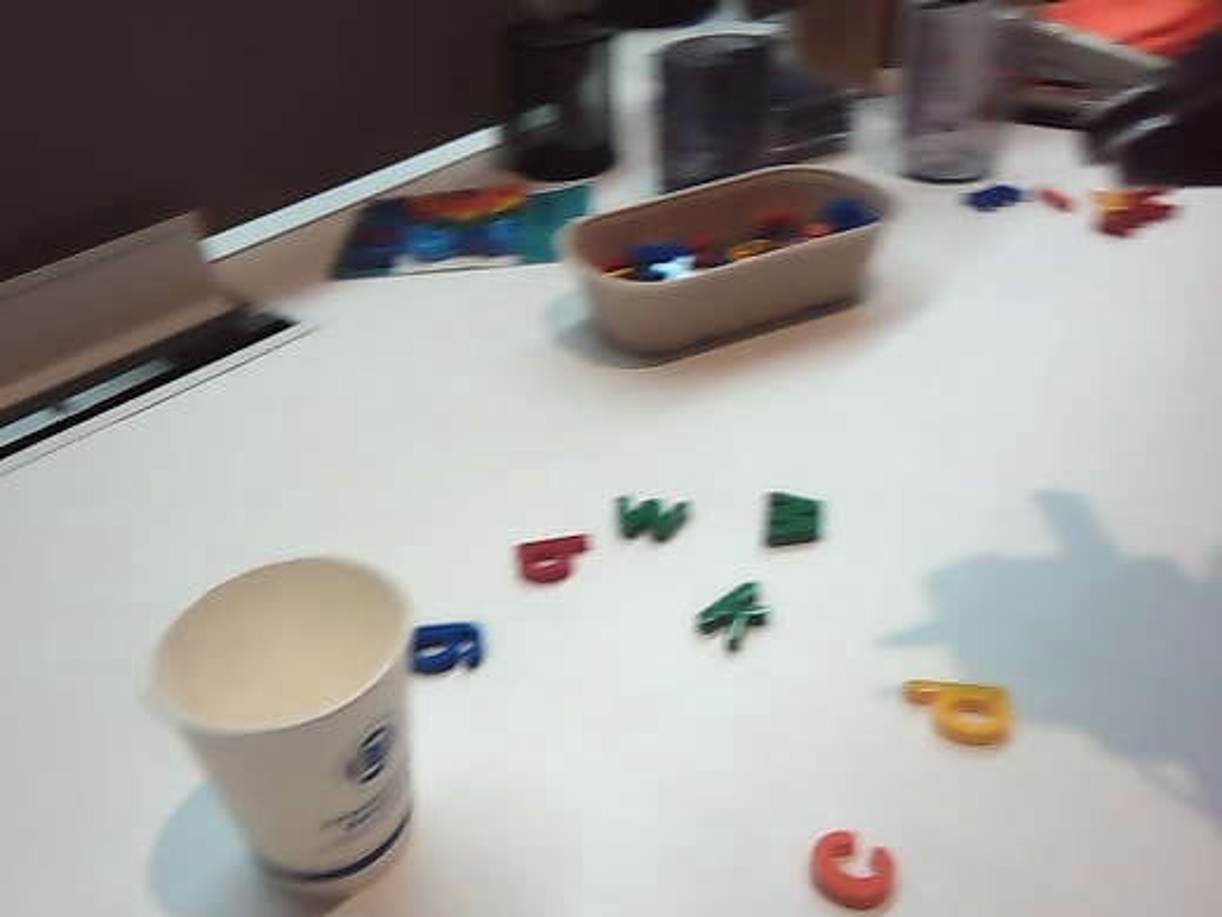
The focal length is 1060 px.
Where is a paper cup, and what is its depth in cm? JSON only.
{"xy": [278, 675], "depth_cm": 34.0}
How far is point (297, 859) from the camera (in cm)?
31.4
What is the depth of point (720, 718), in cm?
37.0
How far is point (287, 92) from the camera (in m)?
0.738
